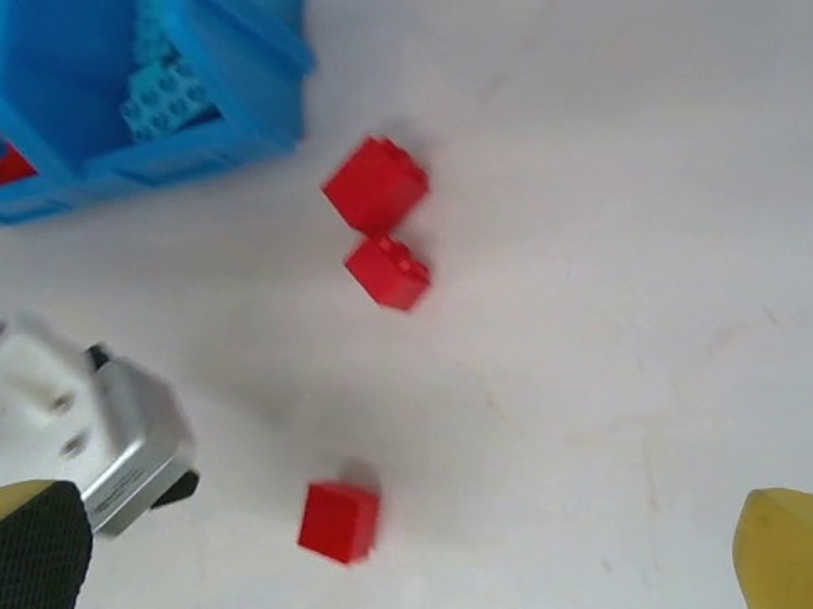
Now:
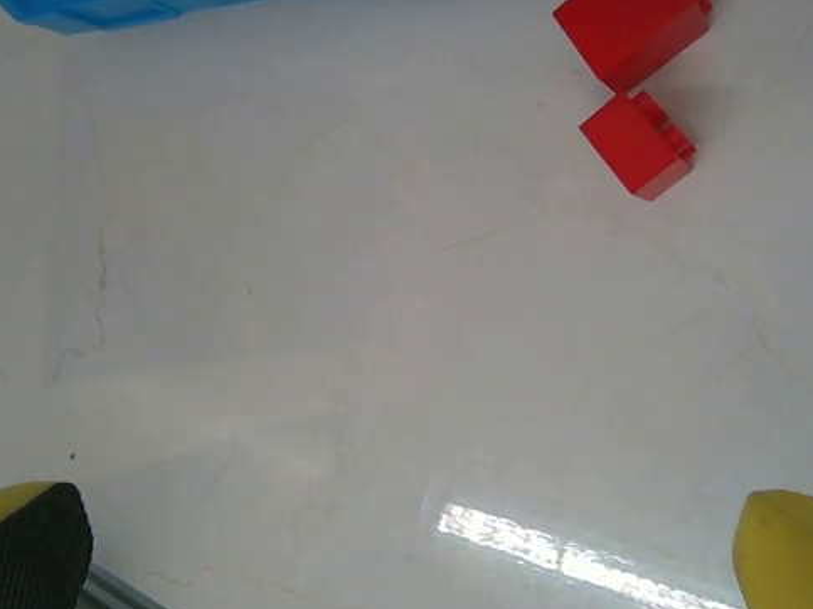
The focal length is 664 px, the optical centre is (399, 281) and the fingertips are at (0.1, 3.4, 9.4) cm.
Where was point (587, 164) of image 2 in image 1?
[356, 290]
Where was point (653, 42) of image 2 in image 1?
[382, 201]
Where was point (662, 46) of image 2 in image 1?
[390, 204]
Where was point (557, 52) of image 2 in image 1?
[329, 215]
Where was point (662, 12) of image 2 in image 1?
[384, 180]
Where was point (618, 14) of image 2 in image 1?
[356, 185]
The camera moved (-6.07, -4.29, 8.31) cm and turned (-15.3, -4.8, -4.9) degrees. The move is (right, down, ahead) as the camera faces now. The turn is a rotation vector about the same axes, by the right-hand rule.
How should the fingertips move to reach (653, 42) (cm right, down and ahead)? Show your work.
Same point in image 1: (382, 201)
Lens distortion: small
Without the rotation = (382, 201) rotated by (15.3, 4.8, 4.9) degrees = (454, 11)
Parallax in x = 454 - 653 = -199 px
Pixels from centre = 454 - 399 = 55 px
Depth = (focal length * move right - pixels from centre * move ahead) / parallax = (664 * (-6.07) - 55 * 8.31) / (-199) = (-4030.48 - 457.05) / (-199) = -4487.53 / (-199) = 22.6 cm
Right of the camera ≈ 8.8 cm
Down from the camera ≈ -8.2 cm
Offset = (right, down, depth) - fingertips = (8.8, -8.2, 22.6) - (0.1, 3.4, 9.4) = (8.7, -11.6, 13.2) cm
Would the fingertips close on that exact spot? no
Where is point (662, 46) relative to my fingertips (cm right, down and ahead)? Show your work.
Same point in image 1: (390, 204)
Lens distortion: small
Without the rotation = (390, 204) rotated by (15.3, 4.8, 4.9) degrees = (462, 15)
Parallax in x = 462 - 662 = -200 px
Pixels from centre = 462 - 399 = 63 px
Depth = (focal length * move right - pixels from centre * move ahead) / parallax = (664 * (-6.07) - 63 * 8.31) / (-200) = (-4030.48 - 523.53) / (-200) = -4554.01 / (-200) = 22.8 cm
Right of the camera = (x - centre x) * depth / focal length = (662 - 399) * 22.8 / 664 = 9.0 cm
Down from the camera = (y - centre y) * depth / focal length = (46 - 281) * 22.8 / 664 = -8.1 cm
Offset = (right, down, depth) - fingertips = (9.0, -8.1, 22.8) - (0.1, 3.4, 9.4) = (8.9, -11.5, 13.4) cm
Would the fingertips close on that exact spot? no
